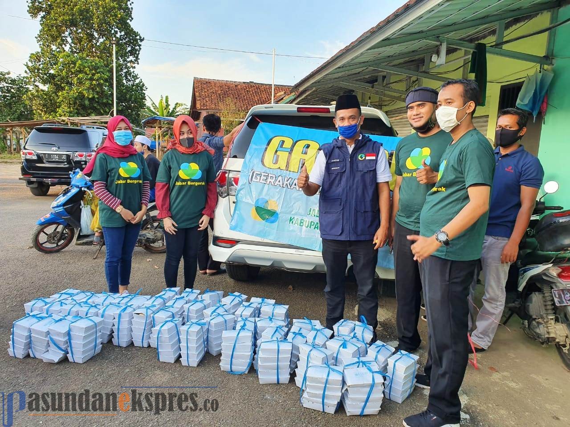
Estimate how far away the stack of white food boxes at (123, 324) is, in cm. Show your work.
Endpoints: (124, 306), (121, 346)
Physical size ≈ 34.1 cm
Size in pixels = √((124 − 121)² + (346 − 306)²) = 40 px
Focal length ≈ 370 px
Distance = focal length × physical size ÷ size in pixels = 370 × 34.1 ÷ 40 = 315.4 cm
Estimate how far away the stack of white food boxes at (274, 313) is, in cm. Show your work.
Endpoints: (260, 309), (288, 315)
Physical size ≈ 26.6 cm
Size in pixels = √((288 − 260)² + (315 − 309)²) = 29 px
Distance = focal length × physical size ÷ size in pixels = 370 × 26.6 ÷ 29 = 339.4 cm
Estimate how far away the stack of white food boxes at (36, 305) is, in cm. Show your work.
Endpoints: (24, 307), (52, 301)
Physical size ≈ 26.0 cm
Size in pixels = √((52 − 24)² + (307 − 301)²) = 29 px
Distance = focal length × physical size ÷ size in pixels = 370 × 26.0 ÷ 29 = 331.7 cm
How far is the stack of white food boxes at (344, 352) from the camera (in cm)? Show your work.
Endpoints: (326, 347), (366, 347)
Physical size ≈ 30.3 cm
Size in pixels = 366 − 326 = 40 px
Distance = focal length × physical size ÷ size in pixels = 370 × 30.3 ÷ 40 = 280.3 cm
